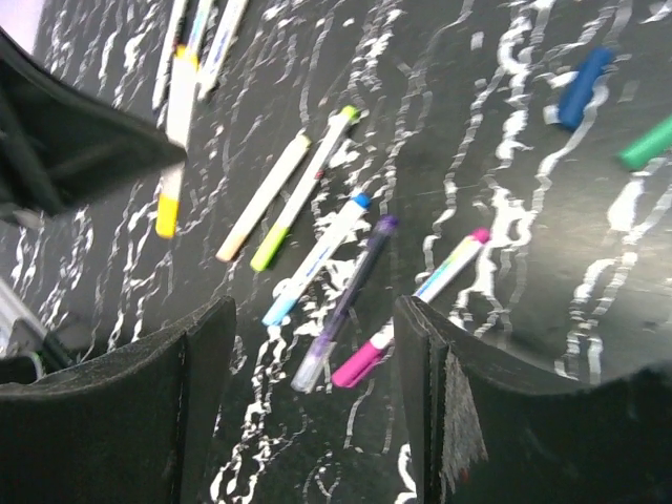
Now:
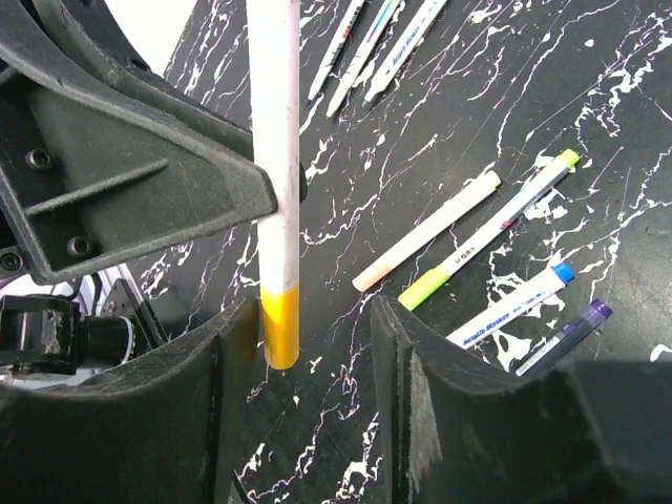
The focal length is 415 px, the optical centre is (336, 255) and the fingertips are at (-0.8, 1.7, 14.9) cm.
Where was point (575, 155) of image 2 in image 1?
[353, 110]
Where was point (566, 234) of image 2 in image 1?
[362, 171]
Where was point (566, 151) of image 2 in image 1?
[346, 108]
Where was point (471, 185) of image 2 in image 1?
[288, 150]
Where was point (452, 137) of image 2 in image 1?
[270, 115]
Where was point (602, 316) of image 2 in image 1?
[391, 225]
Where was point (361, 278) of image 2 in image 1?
[224, 250]
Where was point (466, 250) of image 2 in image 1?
[294, 204]
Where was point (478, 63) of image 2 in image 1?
[278, 51]
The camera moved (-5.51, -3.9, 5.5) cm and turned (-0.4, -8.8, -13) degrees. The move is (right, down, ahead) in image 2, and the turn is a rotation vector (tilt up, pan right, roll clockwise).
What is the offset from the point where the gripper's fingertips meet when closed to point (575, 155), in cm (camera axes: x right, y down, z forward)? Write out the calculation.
Same point in image 1: (353, 110)
Lens distortion: small
Corrected for the turn = (353, 110) rotated by (0.4, 8.8, 13) degrees = (451, 118)
Parallax in x = 451 − 575 = -124 px
Pixels from centre = 451 − 336 = 115 px
Depth = (focal length × move right − pixels from centre × move ahead) ÷ parallax = (415 × (-5.51) − 115 × 5.5) ÷ (-124) = (-2286.65 − 632.5) ÷ (-124) = -2919.15 ÷ (-124) = 23.5 cm
Right of the camera ≈ 13.7 cm
Down from the camera ≈ -5.7 cm
From the fingertips = (right, down, depth) − fingertips = (13.7, -5.7, 23.5) − (-0.8, 1.7, 14.9) = (14.5, -7.4, 8.6) cm
Between the fingers? no
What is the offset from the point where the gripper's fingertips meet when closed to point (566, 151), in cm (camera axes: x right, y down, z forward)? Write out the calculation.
Same point in image 1: (346, 108)
Lens distortion: small
Corrected for the turn = (346, 108) rotated by (0.4, 8.8, 13) degrees = (444, 115)
Parallax in x = 444 − 566 = -122 px
Pixels from centre = 444 − 336 = 108 px
Depth = (focal length × move right − pixels from centre × move ahead) ÷ parallax = (415 × (-5.51) − 108 × 5.5) ÷ (-122) = (-2286.65 − 594) ÷ (-122) = -2880.65 ÷ (-122) = 23.6 cm
Right of the camera = (x − centre x) × depth ÷ focal length = (566 − 336) × 23.6 ÷ 415 = 13.1 cm
Down from the camera = (y − centre y) × depth ÷ focal length = (151 − 255) × 23.6 ÷ 415 = -5.9 cm
From the fingertips = (right, down, depth) − fingertips = (13.1, -5.9, 23.6) − (-0.8, 1.7, 14.9) = (13.9, -7.6, 8.7) cm
Between the fingers? no
